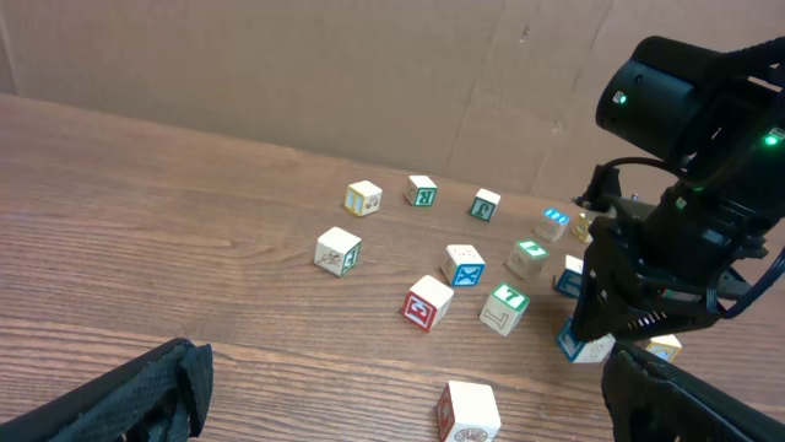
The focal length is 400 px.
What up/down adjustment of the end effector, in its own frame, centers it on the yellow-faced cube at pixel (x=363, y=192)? The up/down offset of the yellow-faced cube at pixel (x=363, y=192) from the tool axis, in the gripper's own frame, is 9.9 cm down.
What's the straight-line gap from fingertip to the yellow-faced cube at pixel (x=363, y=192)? Around 37.4 cm, I'd say.
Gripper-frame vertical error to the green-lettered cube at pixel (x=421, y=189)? The up/down move of the end effector in its own frame that lines it up with the green-lettered cube at pixel (x=421, y=189) is 11.6 cm down.
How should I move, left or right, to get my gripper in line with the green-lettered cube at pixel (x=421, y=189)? Right, that's it.
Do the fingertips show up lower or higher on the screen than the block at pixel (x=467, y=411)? In the picture, the fingertips appear higher than the block at pixel (x=467, y=411).
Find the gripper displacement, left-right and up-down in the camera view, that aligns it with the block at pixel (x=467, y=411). Roughly 4.7 cm to the right and 14.2 cm down.
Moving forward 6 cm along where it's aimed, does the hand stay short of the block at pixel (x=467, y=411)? Yep
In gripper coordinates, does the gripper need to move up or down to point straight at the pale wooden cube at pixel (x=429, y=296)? In the end effector's frame, the vertical direction toward the pale wooden cube at pixel (x=429, y=296) is down.
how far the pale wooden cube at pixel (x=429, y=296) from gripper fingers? Looks like 24.0 cm.
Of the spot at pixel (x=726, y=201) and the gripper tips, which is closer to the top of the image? The spot at pixel (x=726, y=201) is nearer the top of the image than the gripper tips.
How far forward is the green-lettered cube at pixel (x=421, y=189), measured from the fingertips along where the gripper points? 40.8 cm ahead.
